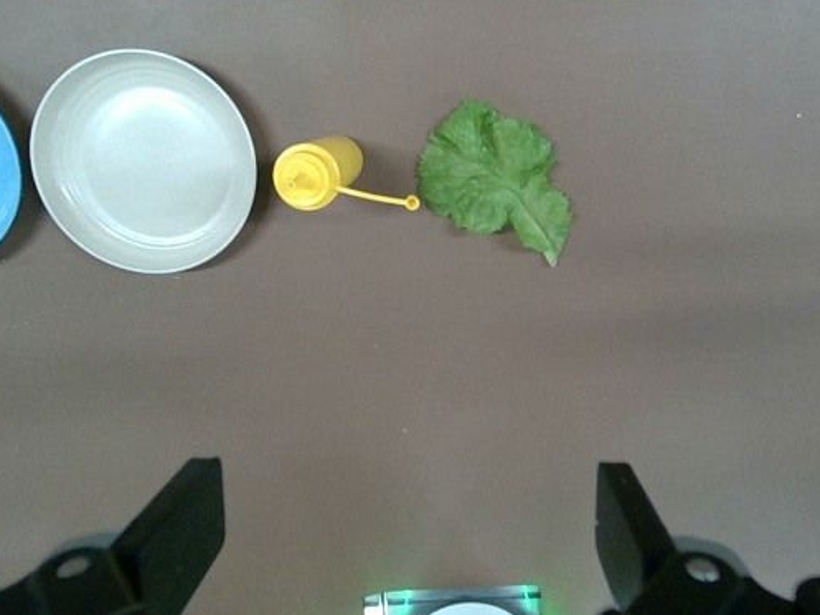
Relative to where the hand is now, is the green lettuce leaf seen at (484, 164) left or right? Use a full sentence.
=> To grasp the green lettuce leaf seen at (484, 164), the jaws have to slide right.
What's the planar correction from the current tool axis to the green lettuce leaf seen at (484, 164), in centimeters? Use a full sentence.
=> To line the gripper up with the green lettuce leaf seen at (484, 164) in its own frame, it should move 3.9cm right and 8.4cm up.
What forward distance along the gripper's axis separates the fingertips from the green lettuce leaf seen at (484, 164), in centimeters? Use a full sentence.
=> The axial distance from the jaws to the green lettuce leaf seen at (484, 164) is 42.8cm.
